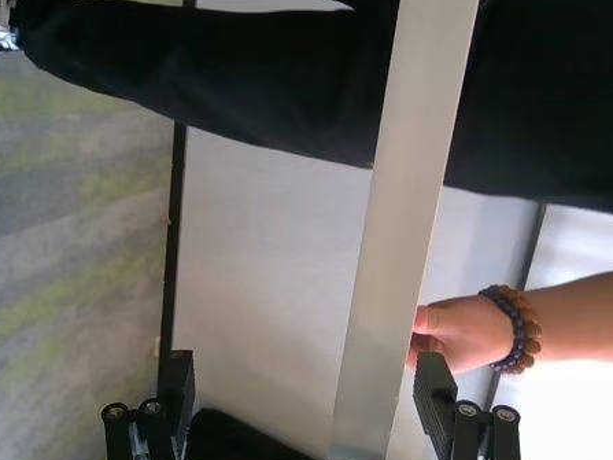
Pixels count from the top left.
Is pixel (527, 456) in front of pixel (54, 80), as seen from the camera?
no
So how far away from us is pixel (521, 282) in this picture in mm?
I'd say 1362 millimeters.
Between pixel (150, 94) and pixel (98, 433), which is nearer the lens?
That's pixel (150, 94).
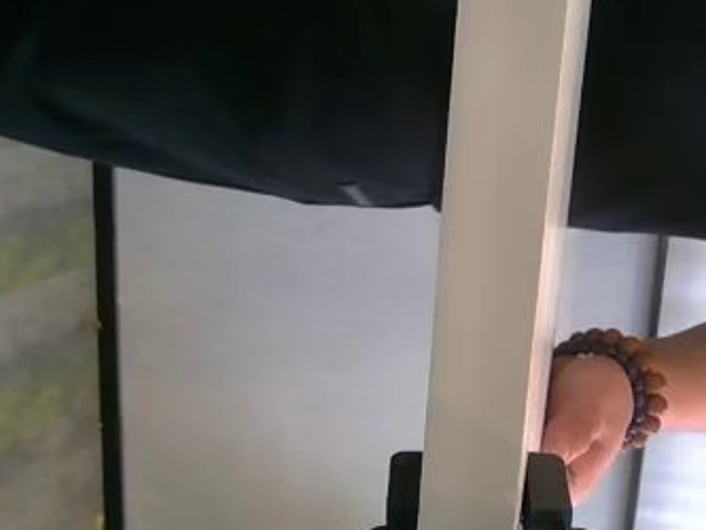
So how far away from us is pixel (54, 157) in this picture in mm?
I'd say 1429 millimeters.
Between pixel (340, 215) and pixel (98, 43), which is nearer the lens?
That's pixel (98, 43).
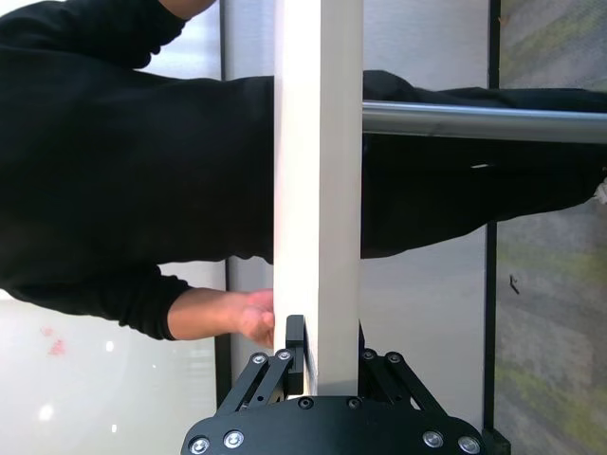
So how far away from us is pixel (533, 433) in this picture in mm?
I'd say 1240 millimeters.
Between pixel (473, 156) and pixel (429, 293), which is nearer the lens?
That's pixel (473, 156).
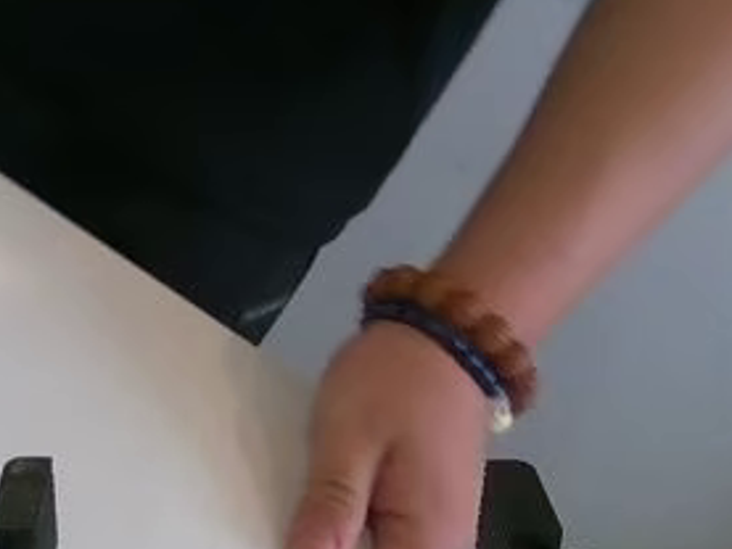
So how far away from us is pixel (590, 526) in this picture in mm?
I'd say 1467 millimeters.
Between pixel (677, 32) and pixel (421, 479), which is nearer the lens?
That's pixel (421, 479).
